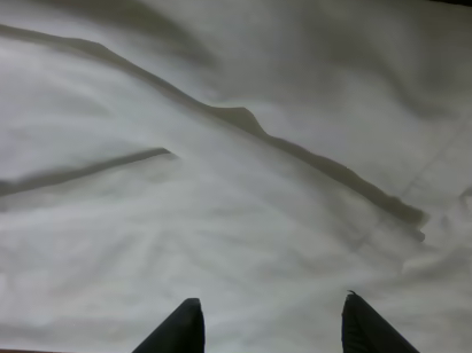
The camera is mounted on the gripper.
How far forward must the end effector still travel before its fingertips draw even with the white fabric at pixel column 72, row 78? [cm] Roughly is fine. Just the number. 11
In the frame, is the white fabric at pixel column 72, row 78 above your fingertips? yes
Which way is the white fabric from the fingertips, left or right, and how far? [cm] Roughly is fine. left by 9
